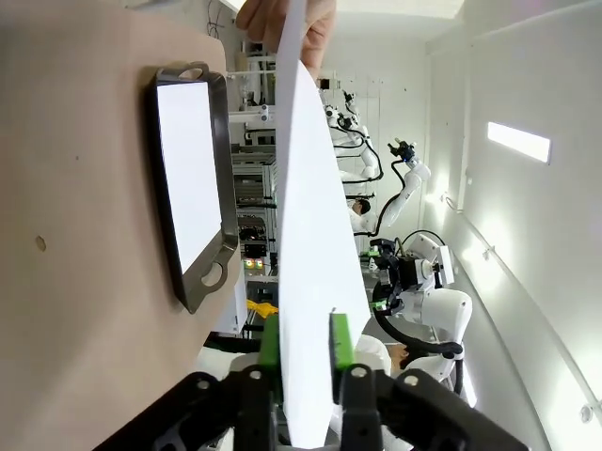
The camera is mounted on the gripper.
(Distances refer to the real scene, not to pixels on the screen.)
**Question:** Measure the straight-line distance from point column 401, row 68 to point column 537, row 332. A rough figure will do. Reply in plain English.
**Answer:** The 3D distance between point column 401, row 68 and point column 537, row 332 comes to 3.92 m.

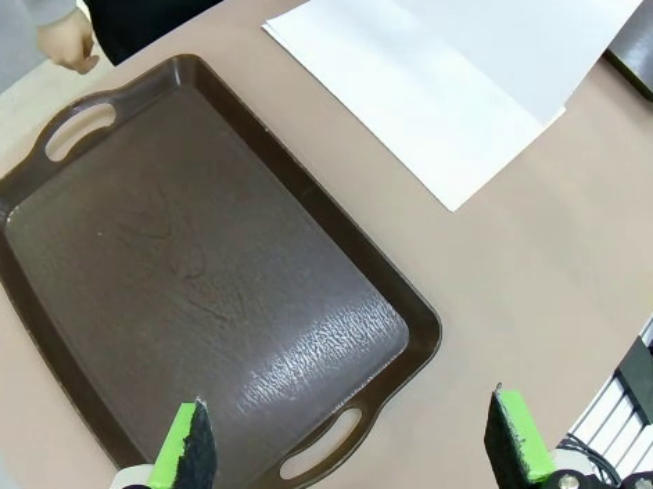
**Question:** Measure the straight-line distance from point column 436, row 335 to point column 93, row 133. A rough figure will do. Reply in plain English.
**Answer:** The 3D distance between point column 436, row 335 and point column 93, row 133 comes to 0.39 m.

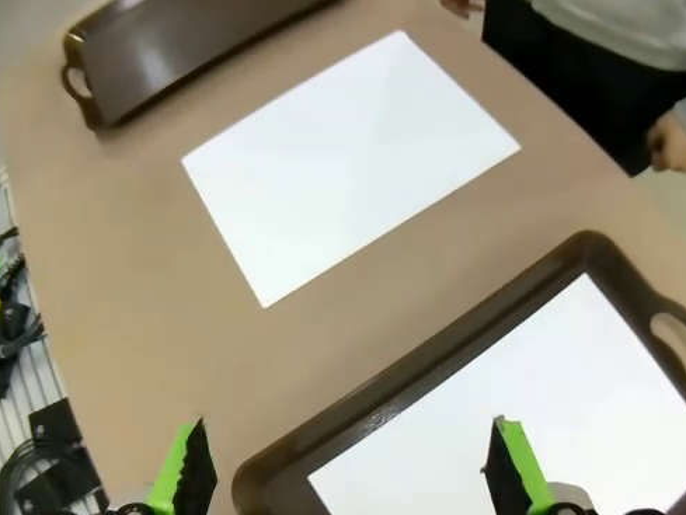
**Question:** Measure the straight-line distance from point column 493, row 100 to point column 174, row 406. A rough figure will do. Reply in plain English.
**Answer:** The 3D distance between point column 493, row 100 and point column 174, row 406 comes to 0.45 m.

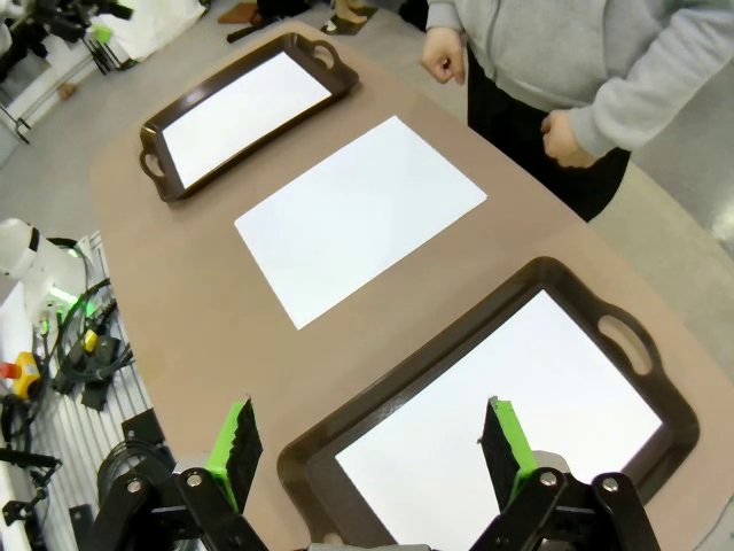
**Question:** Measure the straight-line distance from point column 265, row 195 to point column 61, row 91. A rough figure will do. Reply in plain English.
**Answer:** The 3D distance between point column 265, row 195 and point column 61, row 91 comes to 3.94 m.

